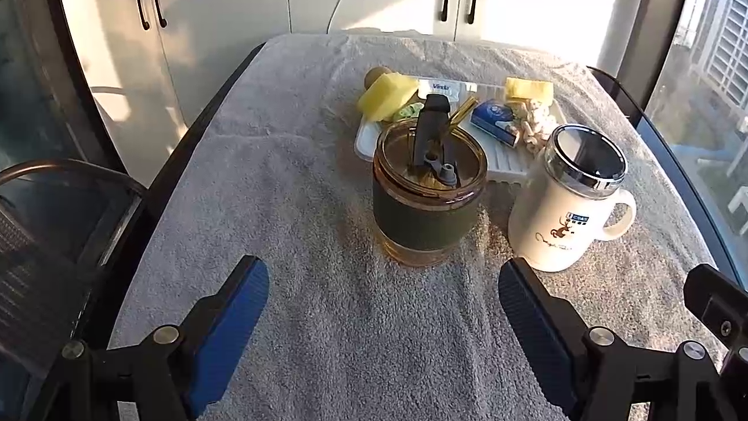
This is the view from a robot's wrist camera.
Q1. What's the depth to the metal lid at (x=585, y=162)? Report lengths in centimeters.
A1. 26

Q2. What's the depth to the grey towel? Report lengths in centimeters.
A2. 22

Q3. What's the depth to the yellow sponge at (x=389, y=94)? Report lengths in centimeters.
A3. 39

